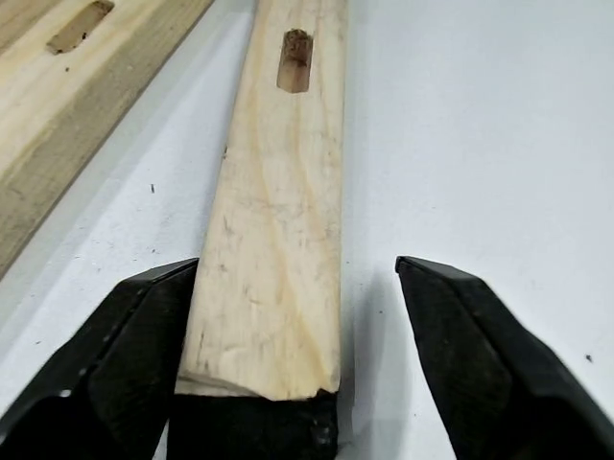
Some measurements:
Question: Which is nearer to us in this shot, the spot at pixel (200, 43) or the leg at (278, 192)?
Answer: That would be the leg at (278, 192).

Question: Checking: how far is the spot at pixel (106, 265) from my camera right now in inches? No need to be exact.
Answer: About 4 inches from the camera.

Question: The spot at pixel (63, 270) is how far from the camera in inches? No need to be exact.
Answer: I'd say 4 inches.

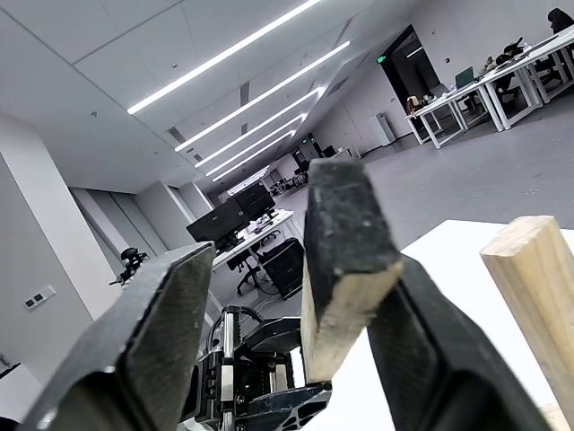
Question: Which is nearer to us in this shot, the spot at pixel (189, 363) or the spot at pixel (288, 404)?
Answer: That would be the spot at pixel (189, 363).

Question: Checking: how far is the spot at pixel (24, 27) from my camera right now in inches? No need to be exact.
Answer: About 60 inches from the camera.

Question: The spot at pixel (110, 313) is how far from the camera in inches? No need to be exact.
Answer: I'd say 2 inches.

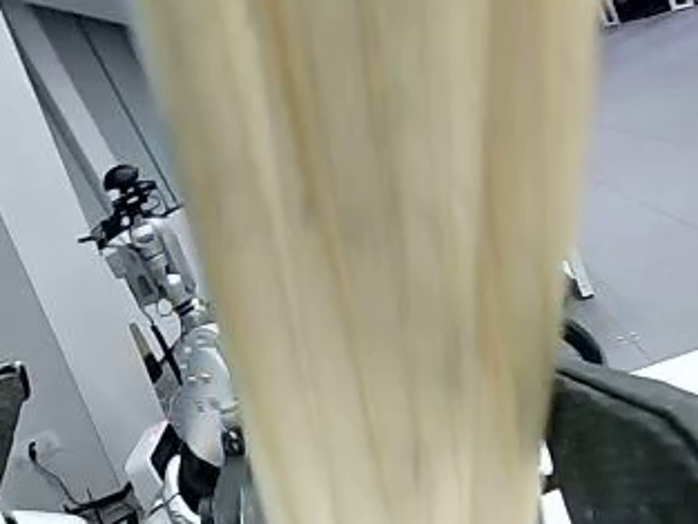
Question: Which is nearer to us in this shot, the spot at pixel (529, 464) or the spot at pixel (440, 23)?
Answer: That would be the spot at pixel (440, 23).

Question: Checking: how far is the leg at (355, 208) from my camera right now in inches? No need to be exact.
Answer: About 3 inches from the camera.

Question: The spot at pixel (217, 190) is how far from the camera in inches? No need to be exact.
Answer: I'd say 3 inches.

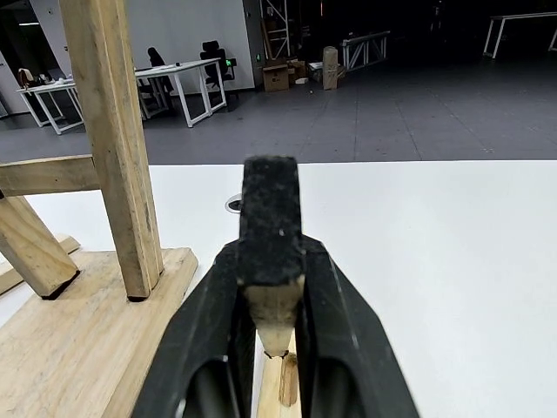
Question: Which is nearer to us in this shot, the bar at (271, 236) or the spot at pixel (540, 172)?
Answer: That would be the bar at (271, 236).

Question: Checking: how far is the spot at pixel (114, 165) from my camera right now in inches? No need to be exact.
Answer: About 6 inches from the camera.

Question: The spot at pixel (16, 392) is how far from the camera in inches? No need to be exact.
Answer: I'd say 7 inches.

